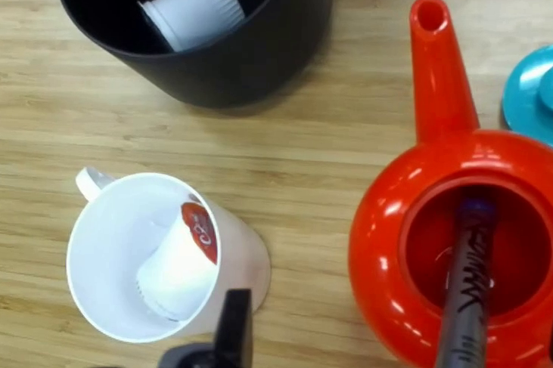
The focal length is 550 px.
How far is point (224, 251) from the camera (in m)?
0.230
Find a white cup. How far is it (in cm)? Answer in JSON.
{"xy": [125, 244], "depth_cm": 26.5}
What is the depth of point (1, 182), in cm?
35.9
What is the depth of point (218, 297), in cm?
23.2
